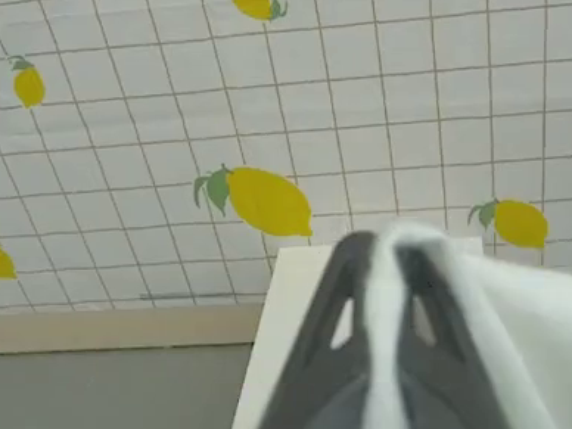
Depth of point (283, 90) from the viewer? Use m. Answer: ~0.687 meters
the depth at point (528, 196)? Use m. Answer: ~0.714 meters
Tell me the distance between point (223, 366) and point (552, 167). Use m. Answer: ~0.444 meters
Along the viewing direction, how far away is point (167, 80)? Use m. Answer: ~0.697 meters
How far would I have to move to get from point (167, 80) to point (529, 174) in a straight line? Use m. Answer: ~0.368 meters
Depth estimate for point (21, 425), please. Use m. Answer: ~0.863 meters
